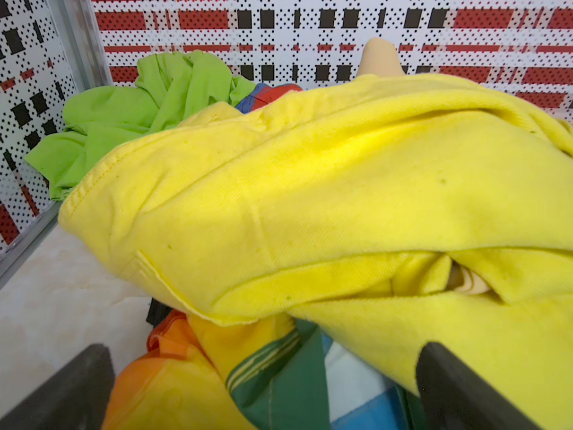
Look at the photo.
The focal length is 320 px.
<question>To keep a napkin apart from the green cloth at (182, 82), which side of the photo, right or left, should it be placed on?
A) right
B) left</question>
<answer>A)</answer>
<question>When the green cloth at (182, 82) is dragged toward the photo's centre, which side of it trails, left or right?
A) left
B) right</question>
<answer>A)</answer>
